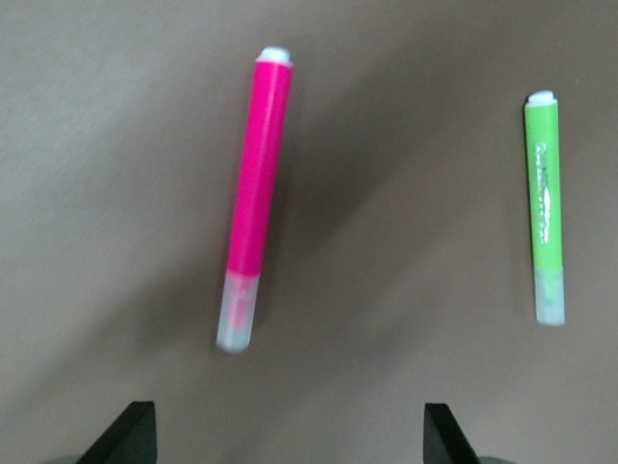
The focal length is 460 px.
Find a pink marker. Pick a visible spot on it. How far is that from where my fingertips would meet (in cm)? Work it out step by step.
Where the fingertips would meet: pixel (291, 413), depth: about 16.4 cm
Pink marker: pixel (273, 71), depth: about 19.0 cm
Ahead = object depth - fingertip depth = 19.0 - 16.4 = 2.6 cm
Right of the fingertips: about -0.9 cm
Down from the fingertips: about -13.3 cm
Straight-line distance = sqrt(ahead^2 + right^2 + down^2) = sqrt(2.6^2 + (-0.9)^2 + (-13.3)^2) = 13.6 cm
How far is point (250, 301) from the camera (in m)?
0.216
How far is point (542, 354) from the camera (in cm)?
29.1
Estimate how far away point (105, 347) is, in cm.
20.6
